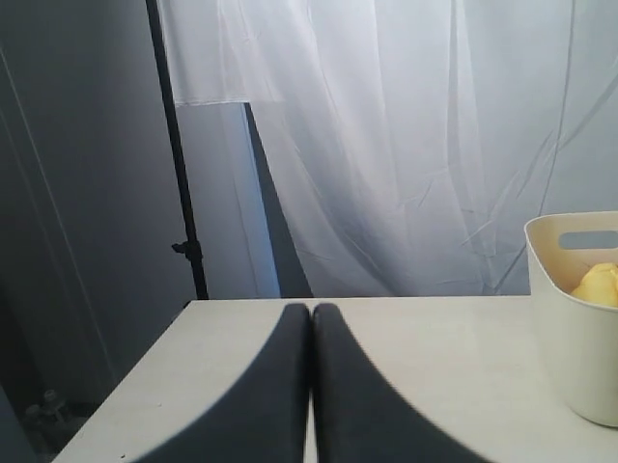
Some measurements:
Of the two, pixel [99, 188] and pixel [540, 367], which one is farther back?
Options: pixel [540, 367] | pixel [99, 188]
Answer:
pixel [99, 188]
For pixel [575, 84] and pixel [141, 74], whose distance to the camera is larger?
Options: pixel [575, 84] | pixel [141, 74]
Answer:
pixel [141, 74]
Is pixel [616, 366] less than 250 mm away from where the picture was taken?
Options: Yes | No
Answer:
No
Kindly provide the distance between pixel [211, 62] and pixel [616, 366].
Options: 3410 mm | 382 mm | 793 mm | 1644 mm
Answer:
793 mm
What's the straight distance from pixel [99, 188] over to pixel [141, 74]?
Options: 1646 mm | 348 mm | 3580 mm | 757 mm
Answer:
348 mm
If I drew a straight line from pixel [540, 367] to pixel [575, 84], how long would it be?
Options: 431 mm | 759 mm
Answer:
431 mm
